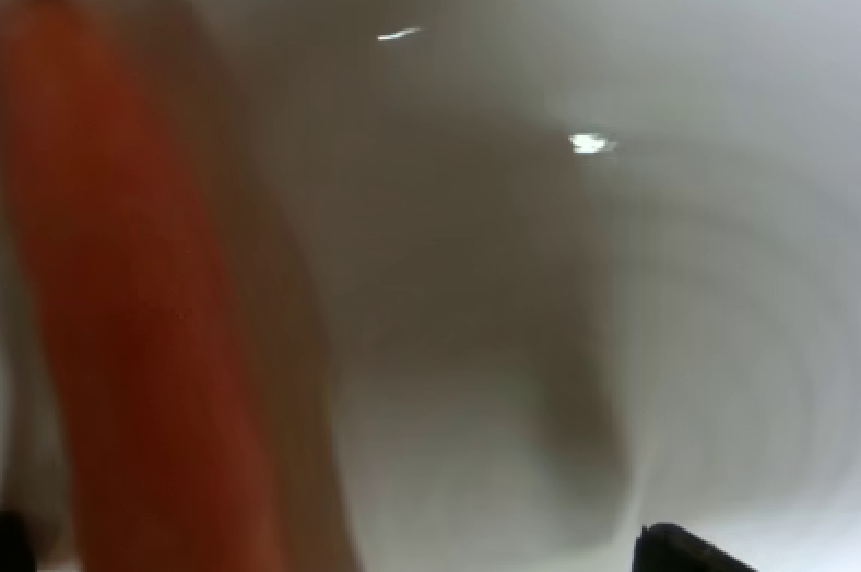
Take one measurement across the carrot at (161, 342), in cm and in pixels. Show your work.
Real size ≈ 2.0 cm
Edges: (49, 364), (236, 329)
Size in the image = √((236 − 49)² + (364 − 329)²) = 190 px
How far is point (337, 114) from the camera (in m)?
0.073
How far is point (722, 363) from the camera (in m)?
0.094
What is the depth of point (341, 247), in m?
0.081
